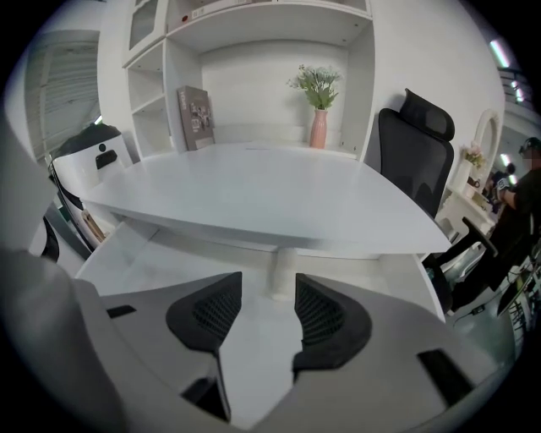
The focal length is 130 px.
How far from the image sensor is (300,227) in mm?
131

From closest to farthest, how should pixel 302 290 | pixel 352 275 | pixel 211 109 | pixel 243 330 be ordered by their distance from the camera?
pixel 302 290, pixel 243 330, pixel 352 275, pixel 211 109

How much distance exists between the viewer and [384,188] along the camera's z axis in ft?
0.723

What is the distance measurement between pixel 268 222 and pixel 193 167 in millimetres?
276

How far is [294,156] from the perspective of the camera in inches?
13.68

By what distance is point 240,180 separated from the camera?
0.714ft

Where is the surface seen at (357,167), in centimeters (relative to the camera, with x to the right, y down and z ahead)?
(25.5, -13.4, 31.7)

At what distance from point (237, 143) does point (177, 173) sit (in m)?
0.388

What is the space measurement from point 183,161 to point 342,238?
464mm

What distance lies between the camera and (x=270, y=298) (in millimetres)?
178

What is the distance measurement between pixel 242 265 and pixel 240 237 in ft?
0.382

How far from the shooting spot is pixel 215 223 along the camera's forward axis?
0.132m

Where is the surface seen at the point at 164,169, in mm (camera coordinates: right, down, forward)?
(-305, -125, 296)

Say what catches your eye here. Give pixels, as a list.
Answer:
- open drawer (143, 253)

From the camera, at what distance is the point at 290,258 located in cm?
21.6

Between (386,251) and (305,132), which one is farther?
(305,132)

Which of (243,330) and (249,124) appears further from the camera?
(249,124)

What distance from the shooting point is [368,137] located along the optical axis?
1.053ft
